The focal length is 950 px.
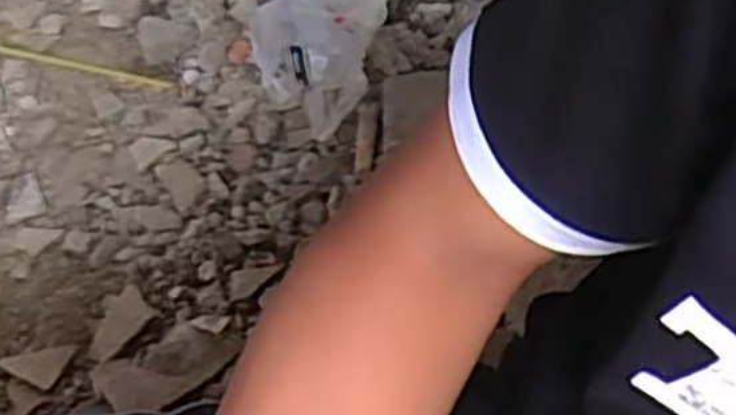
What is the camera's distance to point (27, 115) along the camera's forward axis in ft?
3.052

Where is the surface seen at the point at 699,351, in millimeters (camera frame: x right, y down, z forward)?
(89, 38, 258)

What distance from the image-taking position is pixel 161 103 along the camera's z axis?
36.58 inches

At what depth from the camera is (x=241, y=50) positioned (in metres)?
0.978

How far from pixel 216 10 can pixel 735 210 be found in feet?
2.769

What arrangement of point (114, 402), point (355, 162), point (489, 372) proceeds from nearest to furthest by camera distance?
1. point (489, 372)
2. point (114, 402)
3. point (355, 162)

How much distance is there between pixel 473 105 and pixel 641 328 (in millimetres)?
97

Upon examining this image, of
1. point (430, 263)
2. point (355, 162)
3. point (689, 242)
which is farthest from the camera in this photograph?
point (355, 162)

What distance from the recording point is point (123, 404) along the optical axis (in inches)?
27.40

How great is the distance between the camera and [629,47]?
26.2 cm

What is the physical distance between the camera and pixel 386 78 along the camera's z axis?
2.959 feet

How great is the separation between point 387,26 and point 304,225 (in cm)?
26.2

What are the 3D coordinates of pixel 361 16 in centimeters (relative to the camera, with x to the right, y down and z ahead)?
(-0.6, -17.9, 88.2)

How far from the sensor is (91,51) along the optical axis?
0.979 metres

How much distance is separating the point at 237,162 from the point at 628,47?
63.2 centimetres

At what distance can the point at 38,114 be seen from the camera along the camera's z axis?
36.53 inches

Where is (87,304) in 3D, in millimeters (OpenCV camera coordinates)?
(-228, 78, 771)

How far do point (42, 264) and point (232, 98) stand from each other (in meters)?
0.244

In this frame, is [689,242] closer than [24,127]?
Yes

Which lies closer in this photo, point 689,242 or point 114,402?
point 689,242

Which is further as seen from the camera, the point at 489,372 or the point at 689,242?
the point at 489,372

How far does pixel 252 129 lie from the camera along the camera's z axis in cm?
89.1

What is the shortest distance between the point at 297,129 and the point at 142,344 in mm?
254
